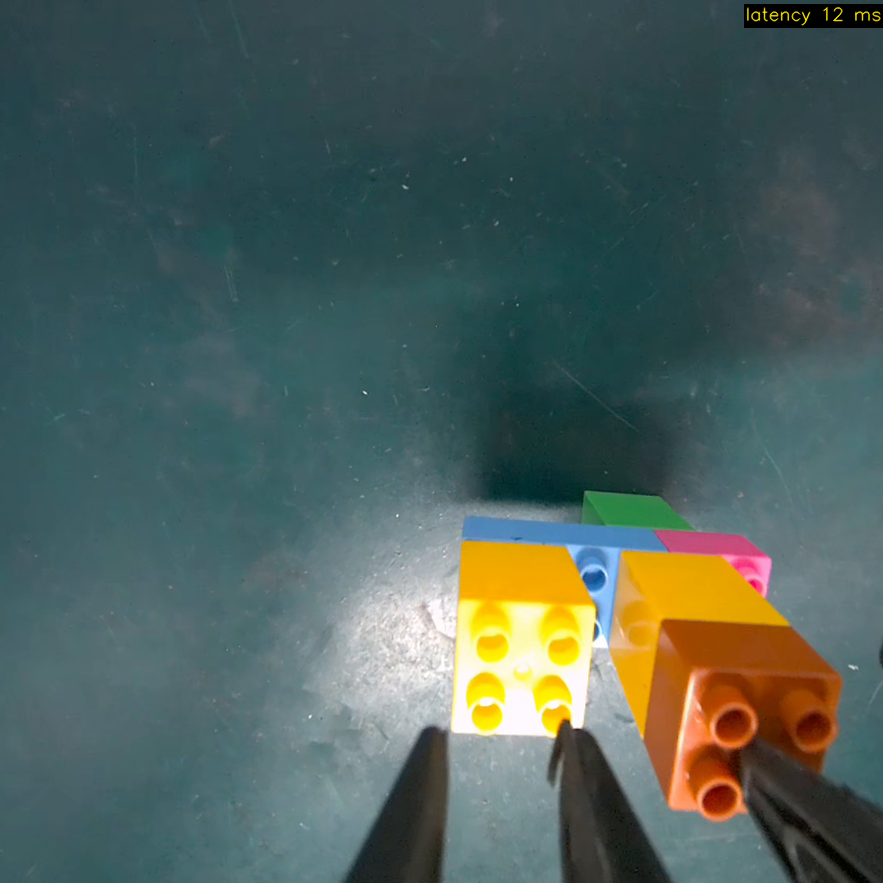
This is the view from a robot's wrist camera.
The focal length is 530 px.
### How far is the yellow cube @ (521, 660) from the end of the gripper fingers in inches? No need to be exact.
1 inch

